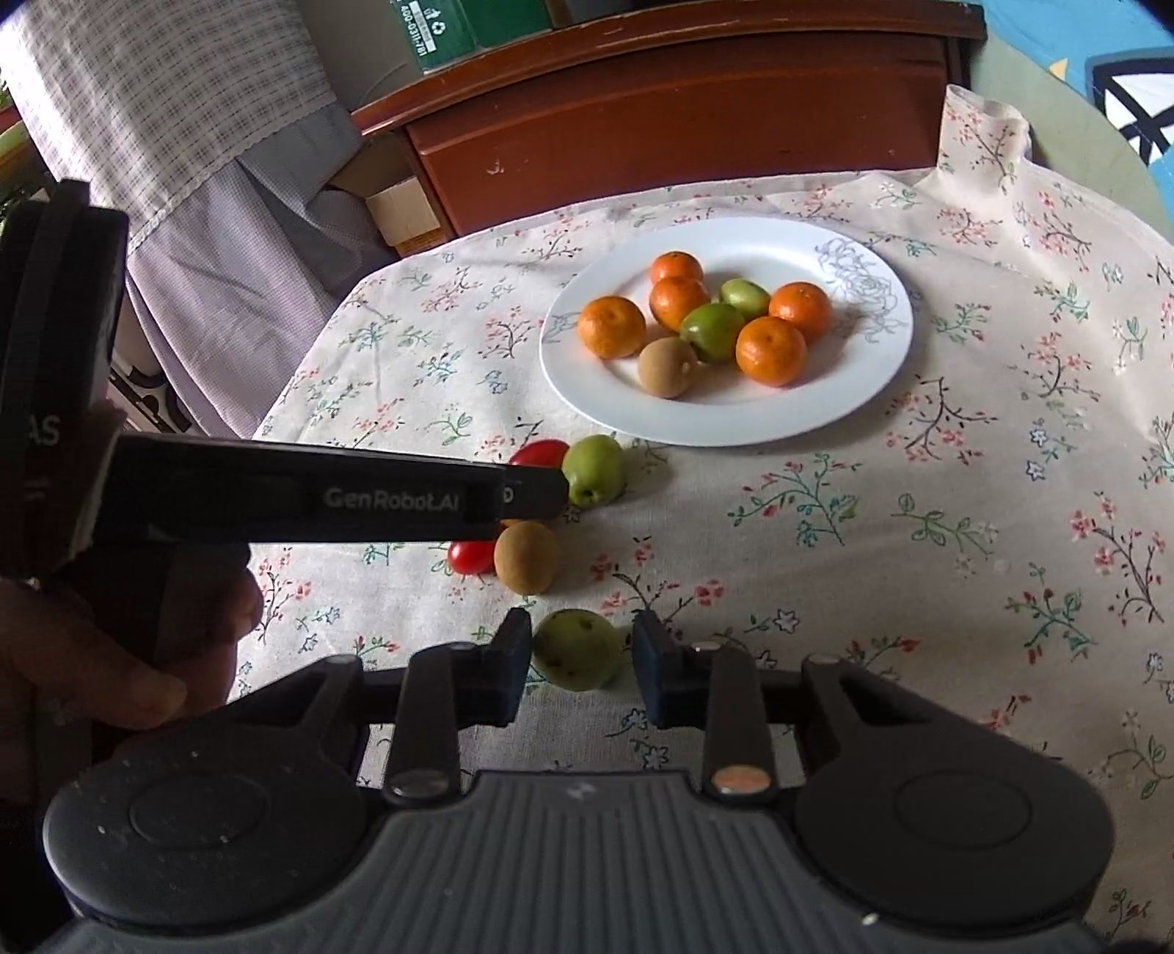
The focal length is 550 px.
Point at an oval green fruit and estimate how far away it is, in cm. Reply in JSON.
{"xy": [711, 329], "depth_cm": 24.4}
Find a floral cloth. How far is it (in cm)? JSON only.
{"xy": [968, 538], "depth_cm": 16.7}
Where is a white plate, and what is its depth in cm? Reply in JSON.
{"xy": [862, 352], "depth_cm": 22.8}
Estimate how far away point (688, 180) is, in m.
0.37
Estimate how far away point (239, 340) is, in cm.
57.3
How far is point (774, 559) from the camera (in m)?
0.19
